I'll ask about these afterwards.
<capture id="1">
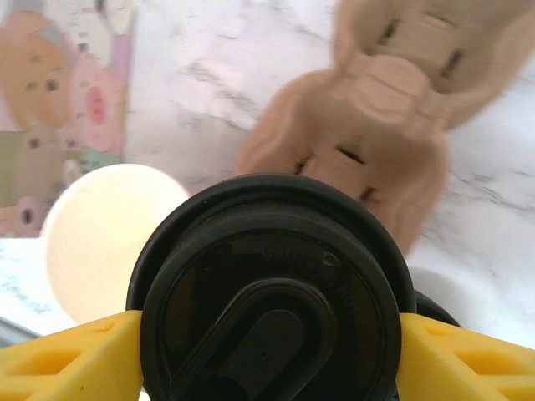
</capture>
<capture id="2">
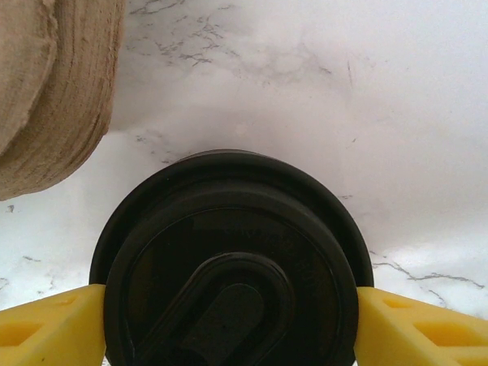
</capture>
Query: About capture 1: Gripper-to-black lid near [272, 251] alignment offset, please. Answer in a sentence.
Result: Move 0.1 centimetres to the right and 2.5 centimetres up.
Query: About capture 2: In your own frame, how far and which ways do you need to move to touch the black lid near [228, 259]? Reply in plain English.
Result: Roughly 0.0 centimetres to the left, 1.7 centimetres up and 0.2 centimetres back.
